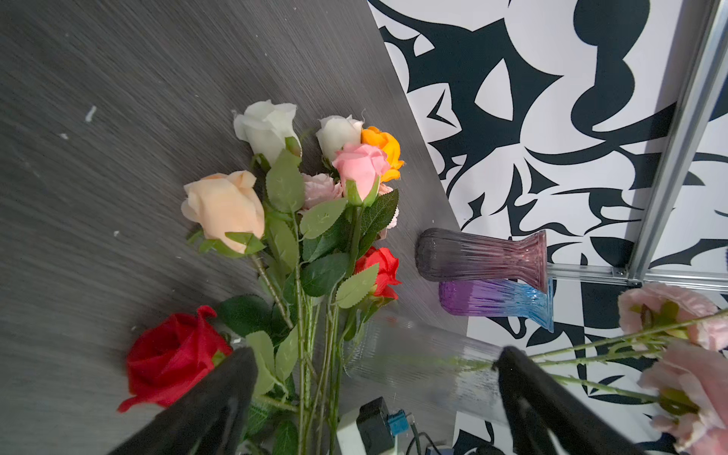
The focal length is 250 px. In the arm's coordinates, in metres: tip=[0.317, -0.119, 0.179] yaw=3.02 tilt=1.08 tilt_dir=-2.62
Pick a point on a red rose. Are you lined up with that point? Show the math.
Red rose: pixel (173, 351)
Going straight down, the gripper lands at: (198, 311)
Error right in the image: about -0.016 m
Error up in the image: about -0.016 m
Image right, in the arm's axes = (cos(yaw), sin(yaw)) = (cos(3.02), sin(3.02)) = (-0.993, 0.121)
Image up, in the arm's axes = (-sin(yaw), cos(yaw)) = (-0.121, -0.993)
Move = error right * image right + error up * image up = -0.016 * (-0.993, 0.121) + (-0.016) * (-0.121, -0.993) = (0.018, 0.014) m
New position = tip + move = (0.317, -0.119) + (0.018, 0.014) = (0.335, -0.105) m
Length of the move = sqrt(0.018^2 + 0.014^2) = 0.023 m
Lined up (within 0.02 m)? 0.023 >= 0.02, so no
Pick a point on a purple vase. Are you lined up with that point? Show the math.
Purple vase: pixel (453, 256)
Going straight down, the gripper lands at: (198, 311)
Error right in the image: about 0.394 m
Error up in the image: about 0.019 m
Image right, in the arm's axes = (cos(yaw), sin(yaw)) = (cos(3.02), sin(3.02)) = (-0.993, 0.121)
Image up, in the arm's axes = (-sin(yaw), cos(yaw)) = (-0.121, -0.993)
Move = error right * image right + error up * image up = 0.394 * (-0.993, 0.121) + 0.019 * (-0.121, -0.993) = (-0.394, 0.029) m
New position = tip + move = (0.317, -0.119) + (-0.394, 0.029) = (-0.077, -0.090) m
Length of the move = sqrt((-0.394)^2 + 0.029^2) = 0.395 m
Lined up (within 0.02 m)? 0.395 >= 0.02, so no
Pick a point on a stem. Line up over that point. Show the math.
Stem: pixel (633, 337)
Going straight down, the gripper lands at: (198, 311)
Error right in the image: about 0.295 m
Error up in the image: about -0.052 m
Image right, in the arm's axes = (cos(yaw), sin(yaw)) = (cos(3.02), sin(3.02)) = (-0.993, 0.121)
Image up, in the arm's axes = (-sin(yaw), cos(yaw)) = (-0.121, -0.993)
Move = error right * image right + error up * image up = 0.295 * (-0.993, 0.121) + (-0.052) * (-0.121, -0.993) = (-0.287, 0.087) m
New position = tip + move = (0.317, -0.119) + (-0.287, 0.087) = (0.030, -0.032) m
Length of the move = sqrt((-0.287)^2 + 0.087^2) = 0.300 m
Lined up already (within 0.02 m)? 0.300 >= 0.02, so no
